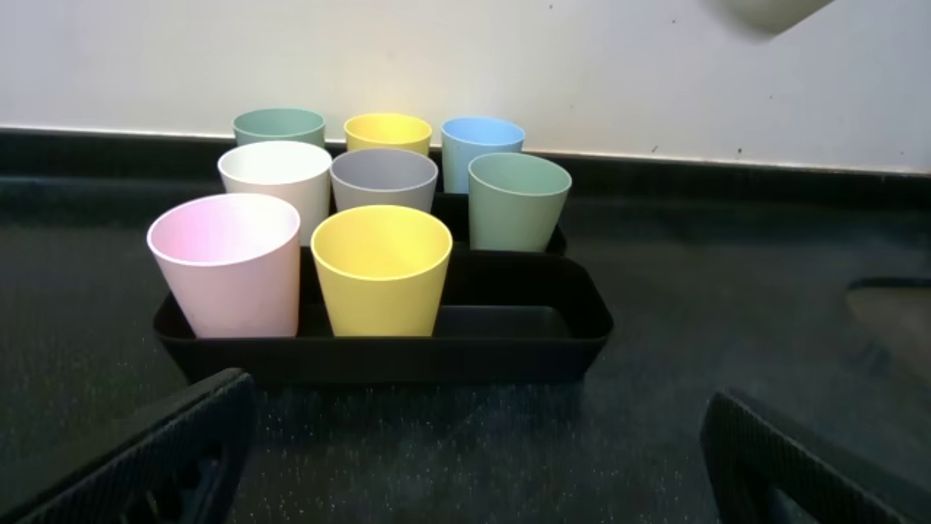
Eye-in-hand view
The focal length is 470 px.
Q1. If this image had been mistakenly mirrored left-to-right, on which side of the yellow cup near [380, 245] would the green cup near [525, 205] appear, left or right?
A: left B: right
A1. A

Q2. If someone who confuses left with right were asked to point at the object on the right here, which would they point at, the green cup near [525, 205] or the yellow cup near [380, 245]?
A: the yellow cup B: the green cup
A2. A

Q3. Trading the positions of the pale grey cup near [380, 175] and the pink cup near [224, 246], which of them, the pink cup near [224, 246] or the pale grey cup near [380, 175], moves to the left?
A: the pale grey cup B: the pink cup
A3. A

Q4. Which side of centre would the pink cup near [224, 246] appear on in a copy of this photo wrongly mirrored left-to-right twice, left or right?
A: left B: right
A4. A

